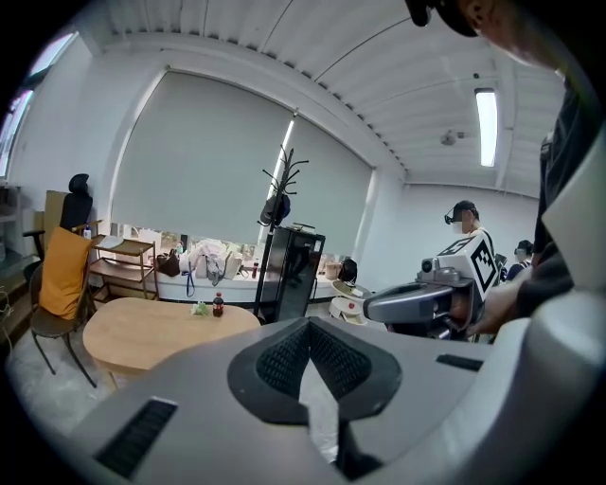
I need to know which is nearer the camera, point <180, 216> or point <336, 112>.
=> point <180, 216>
I need to know which is nearer the camera, point <323, 213> or point <273, 219>.
=> point <273, 219>
I need to know which is nearer the camera, point <332, 168> or point <423, 238>.
=> point <332, 168>
How far off is point <375, 158> from whoever took this picture? Roughly is fine.
=> 222 centimetres
